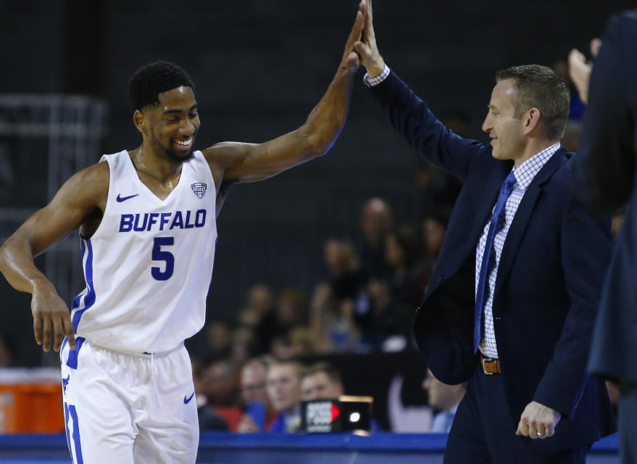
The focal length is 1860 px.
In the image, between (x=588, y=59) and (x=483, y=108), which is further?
(x=483, y=108)

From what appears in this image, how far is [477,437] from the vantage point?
6.28 metres

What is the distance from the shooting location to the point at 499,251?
6332mm

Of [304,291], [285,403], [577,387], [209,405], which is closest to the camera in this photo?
[577,387]

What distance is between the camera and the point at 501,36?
76.0 feet

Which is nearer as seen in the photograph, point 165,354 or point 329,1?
point 165,354

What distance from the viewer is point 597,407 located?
611 centimetres

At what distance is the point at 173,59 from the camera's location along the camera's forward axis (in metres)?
24.7

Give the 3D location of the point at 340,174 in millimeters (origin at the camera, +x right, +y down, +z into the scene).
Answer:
(277, -734, 23641)

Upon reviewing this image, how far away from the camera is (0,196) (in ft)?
66.9

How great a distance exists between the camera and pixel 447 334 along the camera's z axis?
262 inches

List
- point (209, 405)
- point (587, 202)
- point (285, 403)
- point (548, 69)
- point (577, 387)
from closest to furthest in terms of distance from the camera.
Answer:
1. point (587, 202)
2. point (577, 387)
3. point (548, 69)
4. point (285, 403)
5. point (209, 405)

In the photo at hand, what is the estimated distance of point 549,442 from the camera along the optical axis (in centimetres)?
587

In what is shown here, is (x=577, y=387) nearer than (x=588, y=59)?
Yes

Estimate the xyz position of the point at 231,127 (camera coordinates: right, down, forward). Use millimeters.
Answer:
(-1142, -1366, 24365)

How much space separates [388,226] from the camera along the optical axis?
58.2 ft

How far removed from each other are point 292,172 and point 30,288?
1721 cm

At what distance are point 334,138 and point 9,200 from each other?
13.6 meters

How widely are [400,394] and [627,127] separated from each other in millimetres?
8209

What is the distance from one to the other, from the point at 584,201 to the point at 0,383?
11438 mm

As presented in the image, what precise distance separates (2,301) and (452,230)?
18.3 m

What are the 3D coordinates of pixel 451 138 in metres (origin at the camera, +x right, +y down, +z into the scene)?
(0.51, -0.36, 7.19)

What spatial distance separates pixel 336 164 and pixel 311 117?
1588cm
